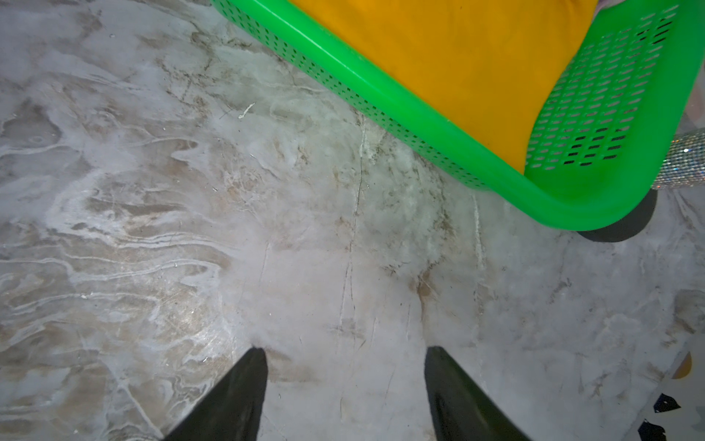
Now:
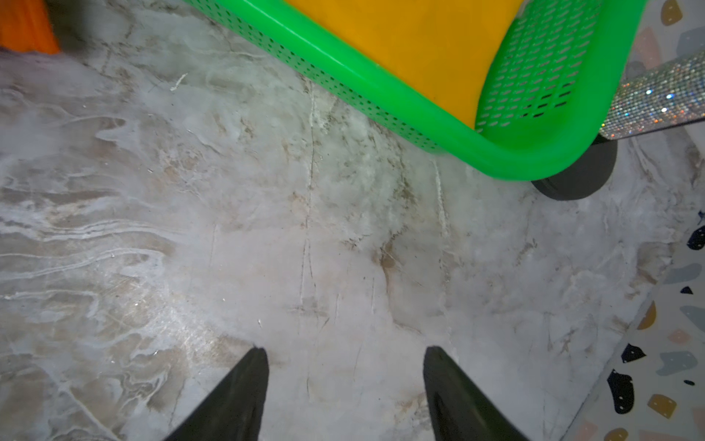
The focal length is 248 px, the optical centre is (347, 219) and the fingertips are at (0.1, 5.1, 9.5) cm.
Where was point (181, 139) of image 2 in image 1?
[244, 163]
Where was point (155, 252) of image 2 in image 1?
[213, 265]
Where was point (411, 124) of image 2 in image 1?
[461, 164]
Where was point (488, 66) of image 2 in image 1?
[538, 113]
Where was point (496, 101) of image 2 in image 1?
[539, 144]
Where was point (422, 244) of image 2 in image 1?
[458, 275]
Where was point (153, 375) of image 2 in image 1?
[201, 380]
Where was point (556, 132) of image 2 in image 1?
[606, 184]
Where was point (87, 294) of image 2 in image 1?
[151, 299]
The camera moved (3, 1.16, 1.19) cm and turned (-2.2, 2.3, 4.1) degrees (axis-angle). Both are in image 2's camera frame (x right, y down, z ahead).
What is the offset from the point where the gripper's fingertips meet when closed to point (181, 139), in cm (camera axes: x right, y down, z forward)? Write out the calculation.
Match in image 1: (244, 163)
Lens distortion: small
Without the rotation = (244, 163) rotated by (2.2, -2.3, -4.1) degrees = (227, 160)
Shift in x = 227 - 181 = 46 px
Pixels from centre = 227 - 347 = -120 px
Depth = (focal length · move right - pixels from centre · move ahead) / shift = (248 · 3 - (-120) · 1.19) / 46 = (744 - (-142.8)) / 46 = 886.8 / 46 = 19.3 cm
Right of the camera ≈ -12.9 cm
Down from the camera ≈ -5.8 cm
From the fingertips = (right, down, depth) - fingertips = (-12.9, -5.8, 19.3) - (0.1, 5.1, 9.5) = (-13.0, -10.9, 9.8) cm
Is that point where the fingertips would close? no
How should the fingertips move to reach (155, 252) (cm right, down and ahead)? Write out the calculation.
Match in image 1: (213, 265)
Lens distortion: small
Without the rotation = (213, 265) rotated by (2.2, -2.3, -4.1) degrees = (204, 266)
Shift in x = 204 - 155 = 49 px
Pixels from centre = 204 - 347 = -143 px
Depth = (focal length · move right - pixels from centre · move ahead) / shift = (248 · 3 - (-143) · 1.19) / 49 = (744 - (-170.17)) / 49 = 914.17 / 49 = 18.7 cm
Right of the camera ≈ -14.5 cm
Down from the camera ≈ 2.3 cm
From the fingertips = (right, down, depth) - fingertips = (-14.5, 2.3, 18.7) - (0.1, 5.1, 9.5) = (-14.6, -2.8, 9.2) cm
Is that point where the fingertips would close? no
